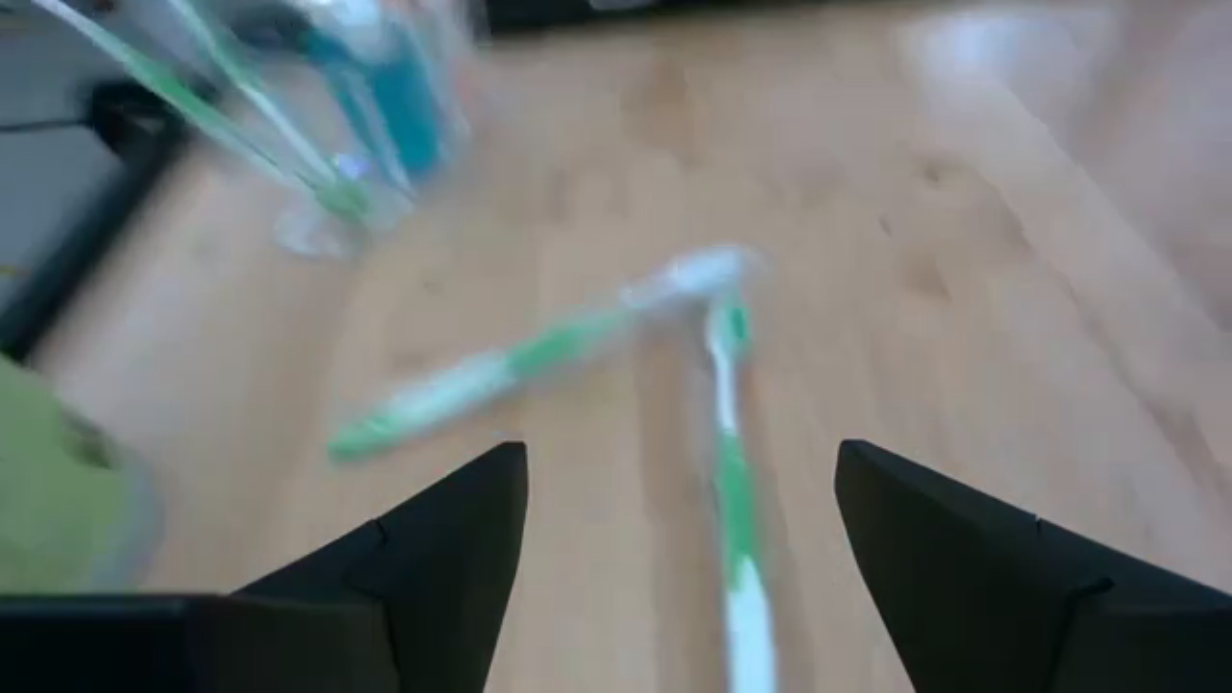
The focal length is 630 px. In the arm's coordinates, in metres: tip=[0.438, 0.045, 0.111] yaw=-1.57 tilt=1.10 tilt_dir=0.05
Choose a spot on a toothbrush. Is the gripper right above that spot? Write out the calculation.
Toothbrush: at (447, 395)
Where the gripper would land: (695, 661)
Offset right in the picture ≈ -0.096 m
Offset up in the picture ≈ 0.107 m
Picture right, in the arm's axes = (cos(yaw), sin(yaw)) = (cos(-1.57), sin(-1.57)) = (0.001, -1.000)
Picture up, in the arm's axes = (-sin(yaw), cos(yaw)) = (1.000, 0.001)
Move = offset right · picture right + offset up · picture up = -0.096 · (0.001, -1.000) + 0.107 · (1.000, 0.001) = (0.107, 0.096) m
New position = tip + move = (0.438, 0.045) + (0.107, 0.096) = (0.545, 0.141) m
Distance to move = √(0.107² + 0.096²) = 0.144 m
Lined up (within 0.02 m)? 0.144 ≥ 0.02, so no
